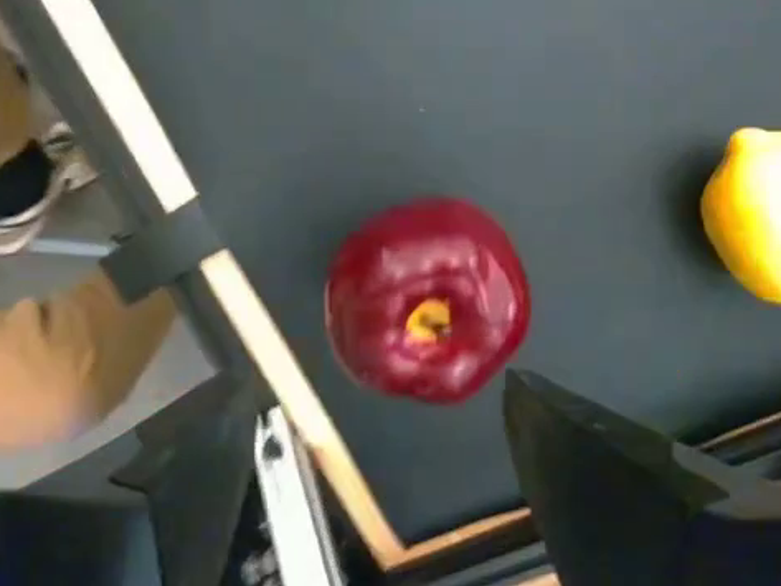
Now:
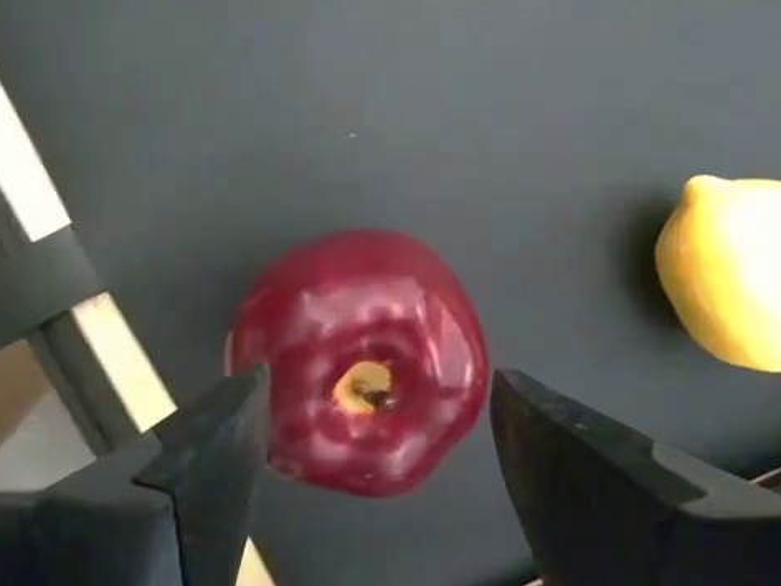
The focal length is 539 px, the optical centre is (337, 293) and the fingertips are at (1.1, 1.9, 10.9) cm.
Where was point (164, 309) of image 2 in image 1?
[273, 260]
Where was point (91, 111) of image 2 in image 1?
[206, 100]
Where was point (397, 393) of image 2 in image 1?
[454, 324]
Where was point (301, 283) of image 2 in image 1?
[381, 241]
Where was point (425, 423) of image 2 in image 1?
[477, 347]
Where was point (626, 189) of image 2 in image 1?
[677, 143]
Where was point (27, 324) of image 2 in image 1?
[166, 277]
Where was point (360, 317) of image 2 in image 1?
[426, 268]
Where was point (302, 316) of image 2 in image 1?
[382, 267]
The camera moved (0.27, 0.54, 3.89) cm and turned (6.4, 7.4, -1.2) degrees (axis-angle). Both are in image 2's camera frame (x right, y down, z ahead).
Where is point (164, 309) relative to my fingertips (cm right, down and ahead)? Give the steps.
Same point in image 1: (273, 260)
Lens distortion: small
Without the rotation = (273, 260) rotated by (-6.4, -7.4, 1.2) degrees = (201, 318)
Disparity in x = 201 - 164 = 37 px
Pixels from centre = 201 - 337 = -136 px
Depth = (focal length * move right - pixels from centre * move ahead) / disparity = (539 * 0.27 - (-136) * 3.89) / 37 = (145.53 - (-529.04)) / 37 = 674.57 / 37 = 18.2 cm
Right of the camera = (x - centre x) * depth / focal length = (164 - 337) * 18.2 / 539 = -5.8 cm
Down from the camera = (y - centre y) * depth / focal length = (309 - 293) * 18.2 / 539 = 0.5 cm
Offset = (right, down, depth) - fingertips = (-5.8, 0.5, 18.2) - (1.1, 1.9, 10.9) = (-6.9, -1.4, 7.3) cm
If I closed now, would that point be between the fingertips? no
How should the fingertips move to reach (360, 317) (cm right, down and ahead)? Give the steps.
Same point in image 1: (426, 268)
Lens distortion: small, but the parallax is too slight for a reliable depth
Depth: about 11.8 cm
Right of the camera = (x - centre x) * depth / focal length = (360 - 337) * 11.8 / 539 = 0.5 cm
Down from the camera = (y - centre y) * depth / focal length = (317 - 293) * 11.8 / 539 = 0.5 cm
Offset = (right, down, depth) - fingertips = (0.5, 0.5, 11.8) - (1.1, 1.9, 10.9) = (-0.6, -1.4, 0.9) cm
If I closed now, would that point be between the fingertips? maybe
